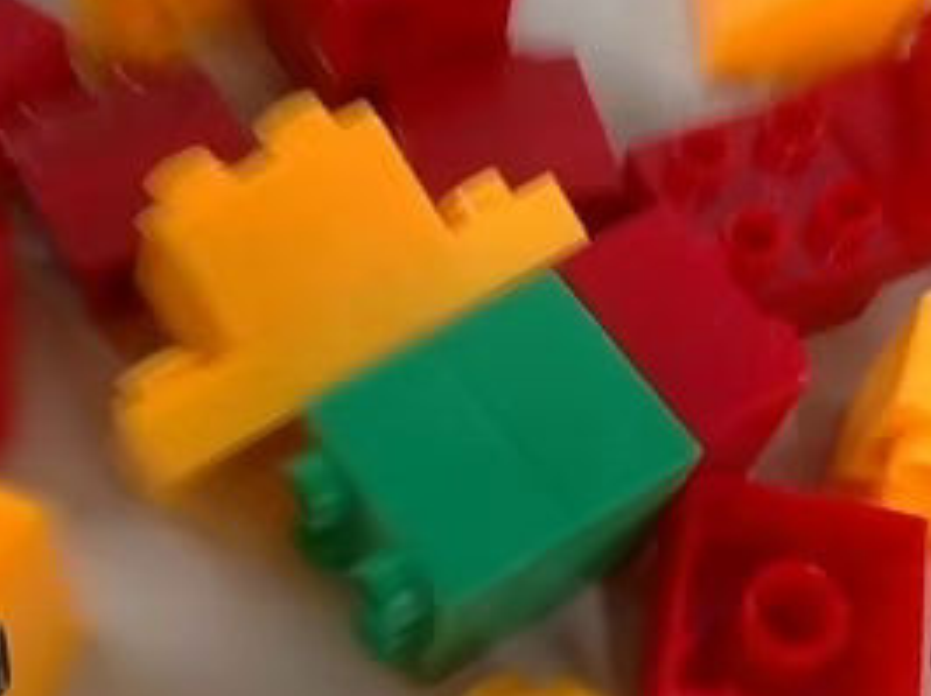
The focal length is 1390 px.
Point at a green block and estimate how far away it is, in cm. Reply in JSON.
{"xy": [484, 470], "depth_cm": 14.5}
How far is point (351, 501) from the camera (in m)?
0.149
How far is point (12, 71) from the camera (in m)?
0.181
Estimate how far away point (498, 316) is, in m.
0.153
